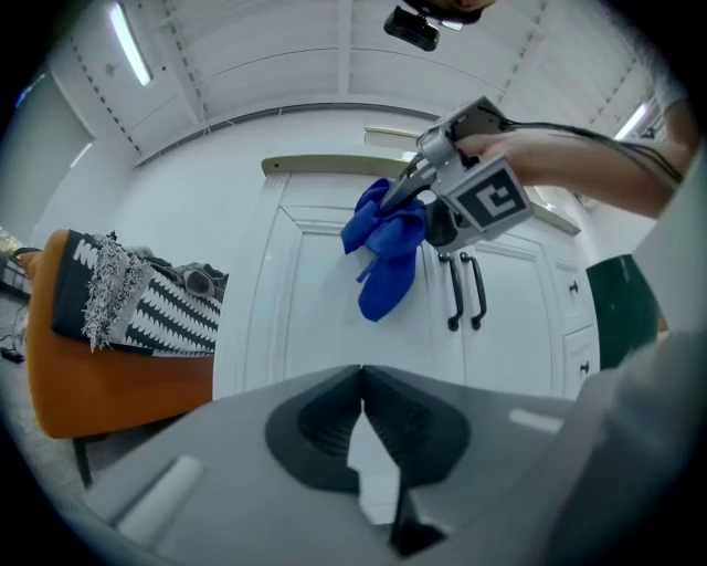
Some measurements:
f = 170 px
[INFO] depth at pixel column 307, row 317: 8.1 inches
[INFO] camera-to-pixel column 219, row 195 distance: 35.5 inches
[INFO] proximity winner pixel column 410, row 144 vs pixel column 295, row 134: pixel column 295, row 134
[INFO] front-most of pixel column 443, row 296, pixel column 271, row 355: pixel column 271, row 355
[INFO] measured depth of pixel column 492, row 303: 9.0 inches
